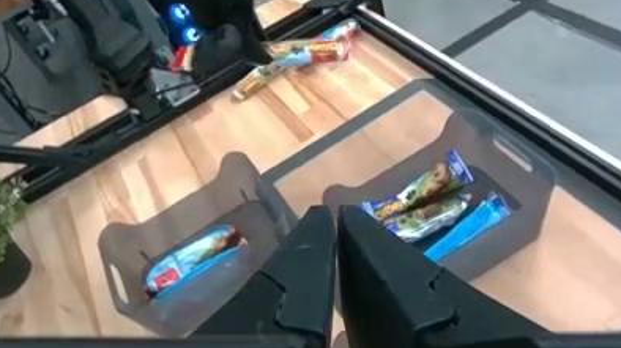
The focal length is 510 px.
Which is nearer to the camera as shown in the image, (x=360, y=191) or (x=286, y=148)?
(x=360, y=191)

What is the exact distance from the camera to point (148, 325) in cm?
53.1

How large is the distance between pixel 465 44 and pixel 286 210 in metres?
1.670

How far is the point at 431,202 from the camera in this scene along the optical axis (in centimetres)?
56.2

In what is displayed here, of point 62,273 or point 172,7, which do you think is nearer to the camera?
point 172,7

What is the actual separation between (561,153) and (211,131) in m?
0.474

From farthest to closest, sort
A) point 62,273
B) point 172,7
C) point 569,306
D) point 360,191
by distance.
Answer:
1. point 62,273
2. point 360,191
3. point 172,7
4. point 569,306

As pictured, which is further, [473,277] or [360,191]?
[360,191]

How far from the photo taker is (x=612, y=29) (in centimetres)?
189.4

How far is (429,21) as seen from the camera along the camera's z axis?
222.8cm

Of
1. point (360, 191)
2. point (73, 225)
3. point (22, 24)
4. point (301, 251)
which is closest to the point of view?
point (301, 251)

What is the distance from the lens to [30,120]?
172.5 cm

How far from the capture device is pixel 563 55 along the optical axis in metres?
1.868

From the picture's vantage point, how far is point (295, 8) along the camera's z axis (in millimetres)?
936

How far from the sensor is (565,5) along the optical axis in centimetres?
205.5

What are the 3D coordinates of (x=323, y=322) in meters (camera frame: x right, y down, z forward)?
(0.002, 0.018, 0.064)

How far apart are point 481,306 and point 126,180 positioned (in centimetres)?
75.1

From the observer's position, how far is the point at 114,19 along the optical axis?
0.716 m

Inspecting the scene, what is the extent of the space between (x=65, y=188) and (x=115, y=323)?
0.285m

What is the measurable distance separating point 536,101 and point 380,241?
6.071 feet

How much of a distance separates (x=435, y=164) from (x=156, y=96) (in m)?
0.461

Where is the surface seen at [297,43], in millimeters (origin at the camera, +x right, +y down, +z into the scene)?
(-22, -213, 828)

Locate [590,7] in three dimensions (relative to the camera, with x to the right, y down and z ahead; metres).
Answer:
(1.099, -0.657, 2.008)
